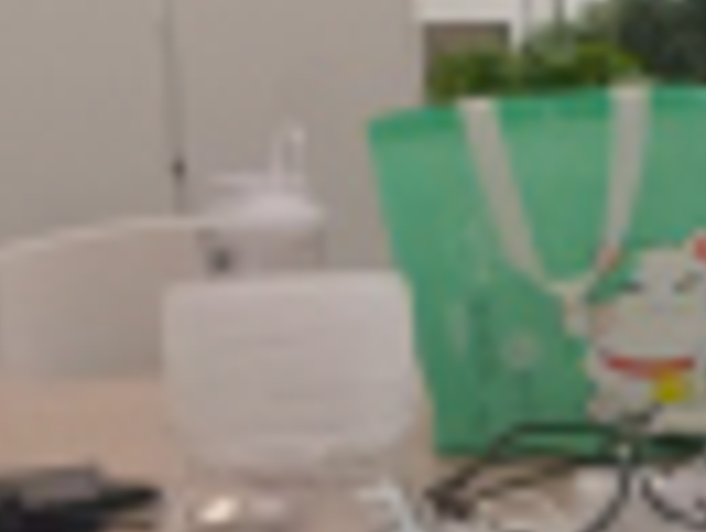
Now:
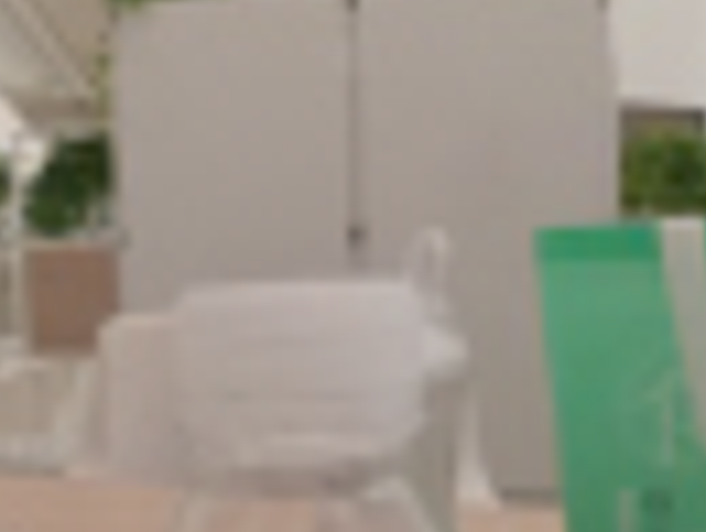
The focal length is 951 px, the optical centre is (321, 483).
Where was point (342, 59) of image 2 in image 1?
[155, 6]
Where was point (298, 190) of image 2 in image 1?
[121, 131]
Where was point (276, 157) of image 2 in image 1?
[98, 102]
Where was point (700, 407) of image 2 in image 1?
[504, 235]
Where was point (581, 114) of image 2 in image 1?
[386, 36]
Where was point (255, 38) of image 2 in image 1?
out of view
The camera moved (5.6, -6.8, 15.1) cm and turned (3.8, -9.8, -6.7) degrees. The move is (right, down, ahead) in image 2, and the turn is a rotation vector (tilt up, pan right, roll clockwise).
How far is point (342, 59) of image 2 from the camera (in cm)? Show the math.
Match in image 1: (155, 6)
Lens distortion: too large to triangulate
Depth: about 264.2 cm
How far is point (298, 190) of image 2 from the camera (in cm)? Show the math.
Match in image 1: (121, 131)
Lens distortion: too large to triangulate
Depth: about 278.5 cm
